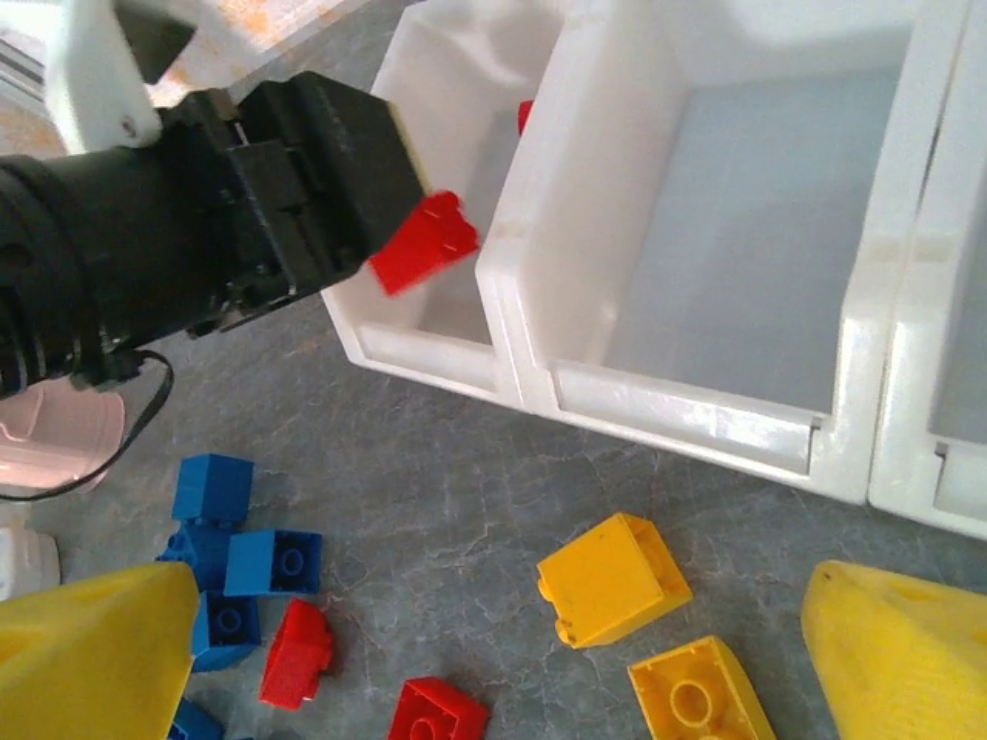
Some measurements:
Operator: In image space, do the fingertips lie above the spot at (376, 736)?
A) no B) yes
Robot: B
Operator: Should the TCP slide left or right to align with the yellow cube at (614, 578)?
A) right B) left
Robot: A
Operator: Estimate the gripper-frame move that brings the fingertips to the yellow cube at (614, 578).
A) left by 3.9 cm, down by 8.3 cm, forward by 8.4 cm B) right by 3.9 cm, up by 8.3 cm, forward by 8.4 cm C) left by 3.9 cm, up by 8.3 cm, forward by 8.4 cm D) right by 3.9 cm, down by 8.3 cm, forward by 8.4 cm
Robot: D
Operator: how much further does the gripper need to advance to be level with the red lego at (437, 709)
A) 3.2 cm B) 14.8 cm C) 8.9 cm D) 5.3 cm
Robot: C
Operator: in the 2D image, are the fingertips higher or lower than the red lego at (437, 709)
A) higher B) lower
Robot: A
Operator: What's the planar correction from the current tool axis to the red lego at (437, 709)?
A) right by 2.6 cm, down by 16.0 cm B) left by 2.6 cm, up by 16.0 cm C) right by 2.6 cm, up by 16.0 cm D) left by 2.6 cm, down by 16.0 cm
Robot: D
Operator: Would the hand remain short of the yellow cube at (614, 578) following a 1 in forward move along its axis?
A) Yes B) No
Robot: A
